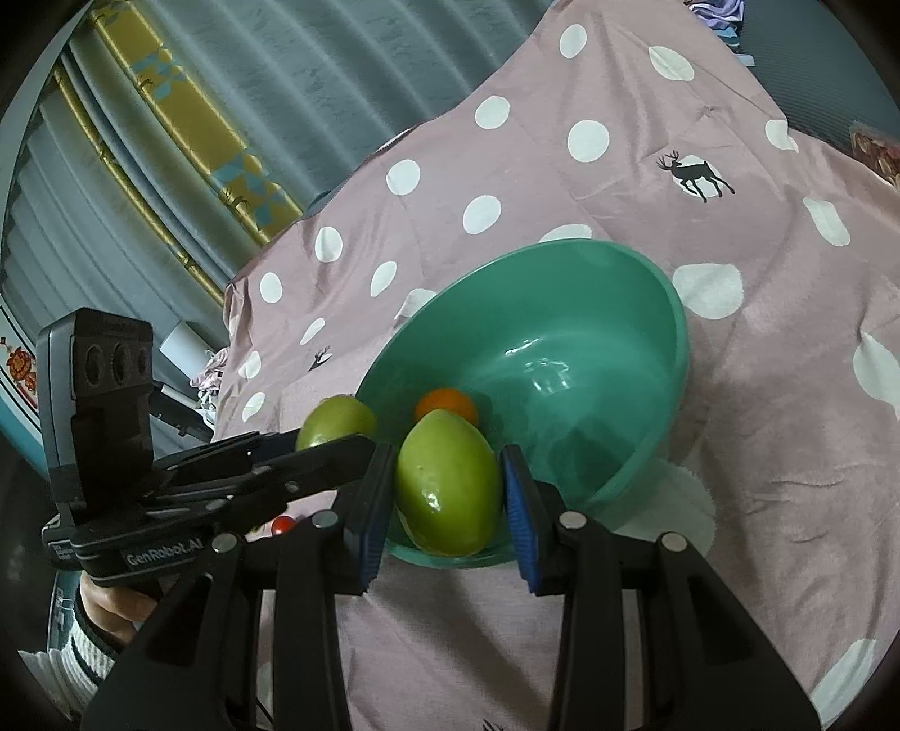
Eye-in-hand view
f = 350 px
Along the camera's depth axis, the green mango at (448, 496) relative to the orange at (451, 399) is closer.
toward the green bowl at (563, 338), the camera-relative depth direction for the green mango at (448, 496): farther
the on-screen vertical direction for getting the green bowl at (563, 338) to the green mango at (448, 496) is down
